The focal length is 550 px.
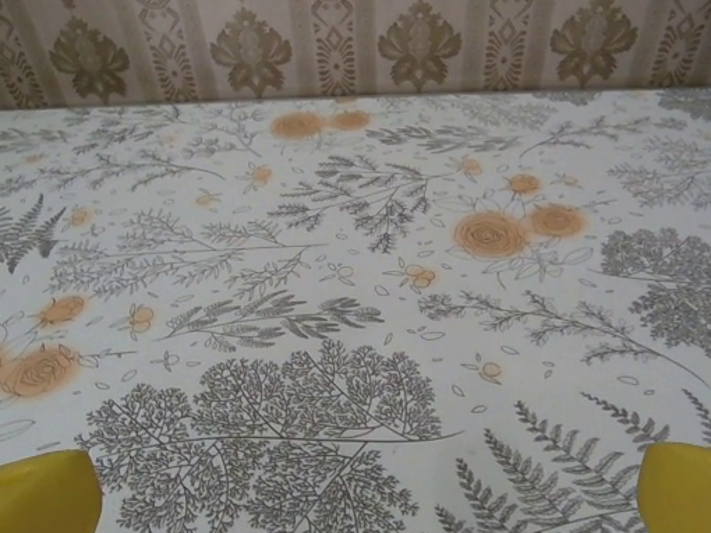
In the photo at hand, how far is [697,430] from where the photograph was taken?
0.218 metres

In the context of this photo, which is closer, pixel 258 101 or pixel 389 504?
pixel 389 504

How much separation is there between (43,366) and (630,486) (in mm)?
263

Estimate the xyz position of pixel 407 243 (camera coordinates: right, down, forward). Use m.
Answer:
(0.030, -0.013, 0.310)

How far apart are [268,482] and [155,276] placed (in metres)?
0.141

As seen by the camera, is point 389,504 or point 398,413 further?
point 398,413

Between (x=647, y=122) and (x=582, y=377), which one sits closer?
(x=582, y=377)

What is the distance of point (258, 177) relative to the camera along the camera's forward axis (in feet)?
1.202

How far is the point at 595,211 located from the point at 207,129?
28.4cm

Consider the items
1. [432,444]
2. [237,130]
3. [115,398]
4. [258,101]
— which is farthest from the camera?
[258,101]

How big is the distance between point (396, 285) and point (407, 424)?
0.082 meters

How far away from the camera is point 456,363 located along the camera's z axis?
0.249 meters

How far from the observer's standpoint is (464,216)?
325 mm

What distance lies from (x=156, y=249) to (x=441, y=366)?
17.9cm

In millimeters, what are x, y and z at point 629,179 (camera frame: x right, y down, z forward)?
(174, -55, 342)

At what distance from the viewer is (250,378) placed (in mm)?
249

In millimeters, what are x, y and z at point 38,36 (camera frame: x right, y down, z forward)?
(-268, -193, 457)

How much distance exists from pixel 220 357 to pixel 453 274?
0.127 meters

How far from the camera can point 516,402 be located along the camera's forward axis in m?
0.232

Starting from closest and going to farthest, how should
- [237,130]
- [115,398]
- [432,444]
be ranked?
[432,444]
[115,398]
[237,130]

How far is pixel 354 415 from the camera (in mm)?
233

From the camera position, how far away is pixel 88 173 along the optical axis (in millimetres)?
382

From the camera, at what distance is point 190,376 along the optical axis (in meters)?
0.252
